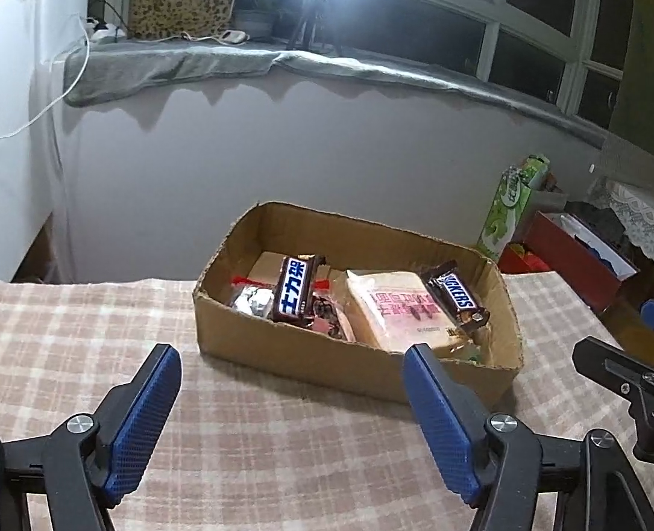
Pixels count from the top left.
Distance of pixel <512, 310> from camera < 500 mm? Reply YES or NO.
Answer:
YES
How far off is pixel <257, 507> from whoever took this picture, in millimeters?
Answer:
I'd say 193 mm.
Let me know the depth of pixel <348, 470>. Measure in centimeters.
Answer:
Pixel <348, 470> sits about 22.7 cm away.
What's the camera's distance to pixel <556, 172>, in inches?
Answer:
About 38.4 in.
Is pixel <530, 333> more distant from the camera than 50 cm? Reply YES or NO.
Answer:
NO
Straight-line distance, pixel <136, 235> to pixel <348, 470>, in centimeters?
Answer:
approx 68.3 cm
